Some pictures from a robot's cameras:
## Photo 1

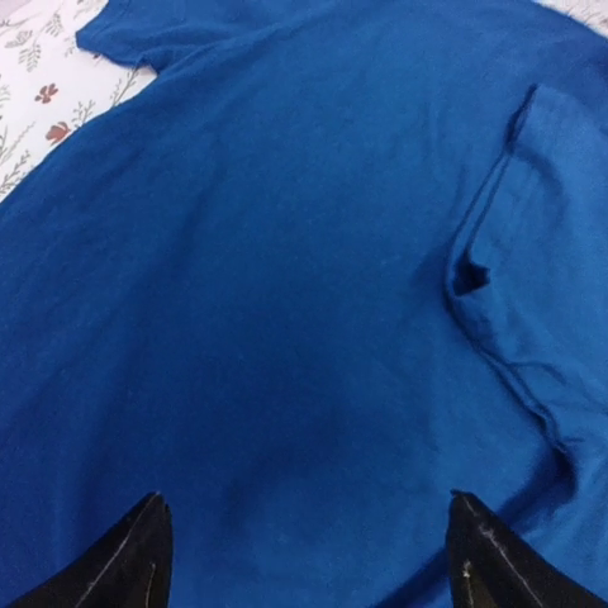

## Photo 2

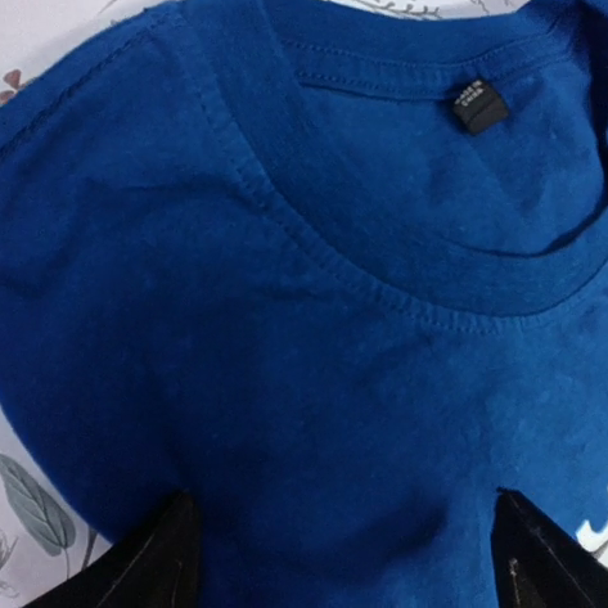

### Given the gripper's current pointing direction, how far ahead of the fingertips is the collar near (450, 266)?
About 4.9 cm.

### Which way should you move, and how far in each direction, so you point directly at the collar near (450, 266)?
Roughly 2.9 cm right and 4.3 cm up.

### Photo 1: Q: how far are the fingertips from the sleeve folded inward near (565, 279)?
15.8 cm.

